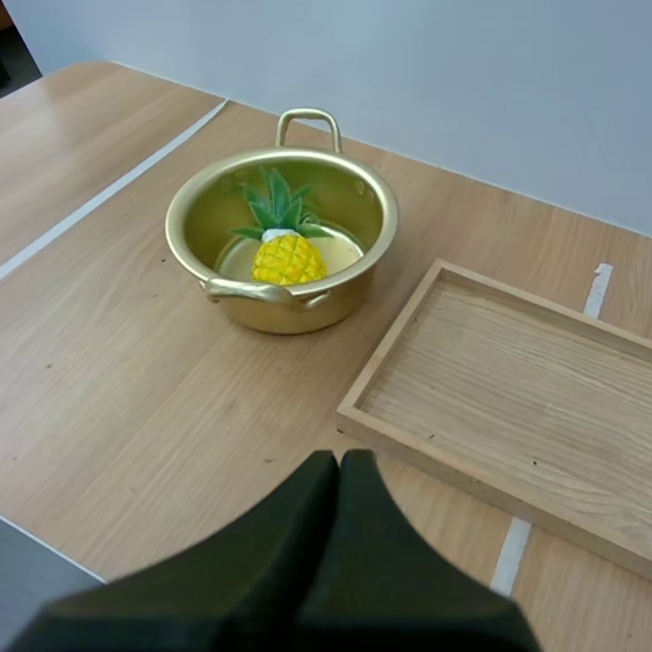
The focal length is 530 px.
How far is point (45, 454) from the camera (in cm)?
33.0
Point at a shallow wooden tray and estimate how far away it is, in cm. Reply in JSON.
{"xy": [605, 435], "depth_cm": 35.0}
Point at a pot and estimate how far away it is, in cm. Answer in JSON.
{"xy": [351, 197], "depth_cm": 43.5}
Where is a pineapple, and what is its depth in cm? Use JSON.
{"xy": [287, 258], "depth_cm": 36.8}
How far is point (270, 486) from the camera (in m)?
0.325
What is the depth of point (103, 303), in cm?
40.7
